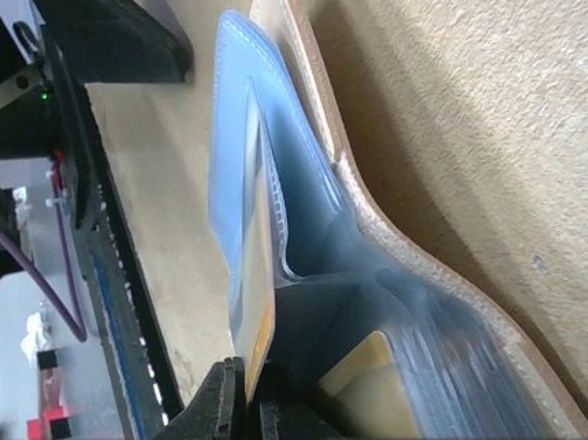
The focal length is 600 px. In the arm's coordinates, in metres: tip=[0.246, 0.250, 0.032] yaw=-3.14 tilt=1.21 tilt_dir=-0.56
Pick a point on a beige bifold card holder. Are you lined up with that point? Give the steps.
Beige bifold card holder: at (389, 340)
Where the gripper would land if lowered vertically: (334, 366)
Error right in the image ≈ 0.038 m
Error up in the image ≈ 0.024 m
Image right, in the arm's axes = (cos(yaw), sin(yaw)) = (cos(-3.14), sin(-3.14)) = (-1.000, -0.002)
Image up, in the arm's axes = (-sin(yaw), cos(yaw)) = (0.002, -1.000)
Move = error right * image right + error up * image up = 0.038 * (-1.000, -0.002) + 0.024 * (0.002, -1.000) = (-0.038, -0.024) m
Target = tip + move = (0.246, 0.250) + (-0.038, -0.024) = (0.208, 0.226) m
Distance to move = sqrt((-0.038)^2 + (-0.024)^2) = 0.045 m
Lined up (within 0.02 m)? 0.045 >= 0.02, so no
